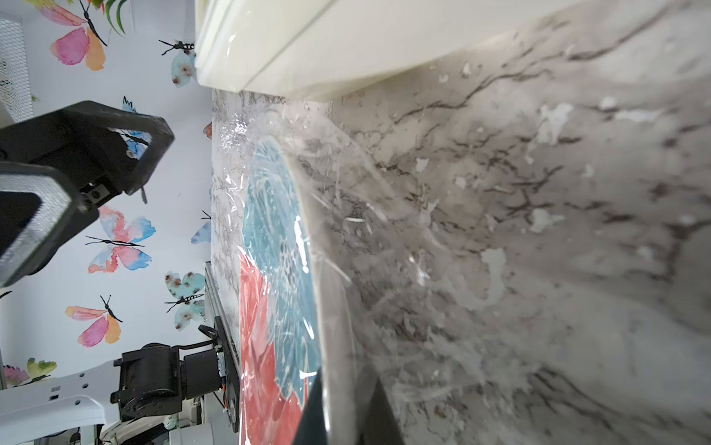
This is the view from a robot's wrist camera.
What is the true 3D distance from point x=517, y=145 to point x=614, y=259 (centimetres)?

Straight line: 3.8 centimetres.

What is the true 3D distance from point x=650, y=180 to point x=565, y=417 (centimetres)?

Straight line: 6.3 centimetres.

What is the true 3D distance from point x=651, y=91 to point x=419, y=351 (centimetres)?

Straight line: 10.8 centimetres.

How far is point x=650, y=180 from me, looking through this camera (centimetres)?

7.0 centimetres from the camera.

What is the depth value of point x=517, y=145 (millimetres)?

About 93 millimetres.

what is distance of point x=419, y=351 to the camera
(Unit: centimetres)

Somewhere near 12.9 centimetres.

